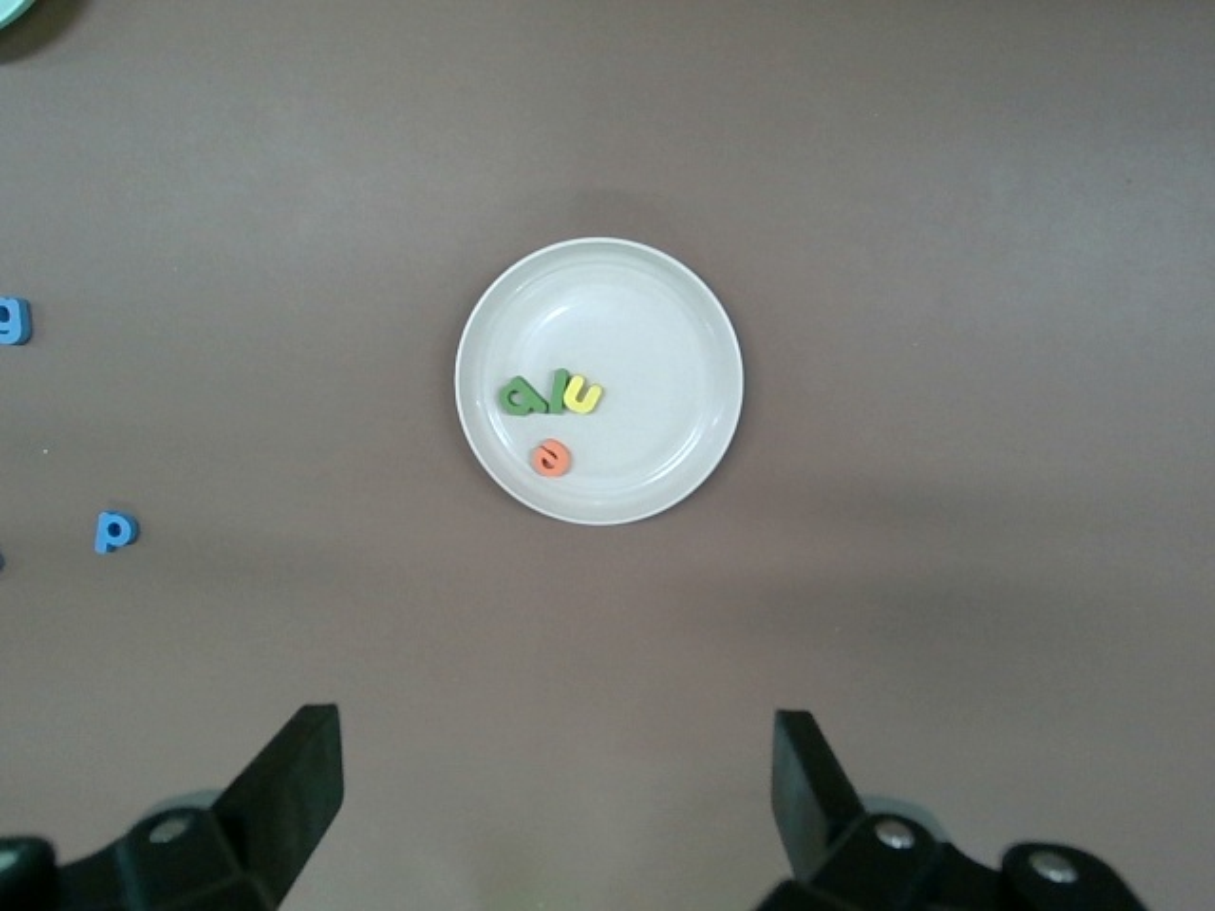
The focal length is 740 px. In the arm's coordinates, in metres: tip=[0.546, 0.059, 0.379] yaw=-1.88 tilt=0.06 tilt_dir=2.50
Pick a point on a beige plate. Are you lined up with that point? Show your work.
Beige plate: at (646, 323)
Spot straight below the gripper: (603, 448)
Offset right in the image ≈ 0.031 m
Offset up in the image ≈ 0.090 m
Image right, in the arm's axes = (cos(yaw), sin(yaw)) = (cos(-1.88), sin(-1.88)) = (-0.304, -0.953)
Image up, in the arm's axes = (-sin(yaw), cos(yaw)) = (0.953, -0.304)
Move = offset right × image right + offset up × image up = 0.031 × (-0.304, -0.953) + 0.090 × (0.953, -0.304) = (0.076, -0.057) m
Goal = tip + move = (0.546, 0.059) + (0.076, -0.057) = (0.622, 0.002) m
Distance to move = √(0.076² + (-0.057)²) = 0.095 m
Lined up (within 0.02 m)? 0.095 ≥ 0.02, so no
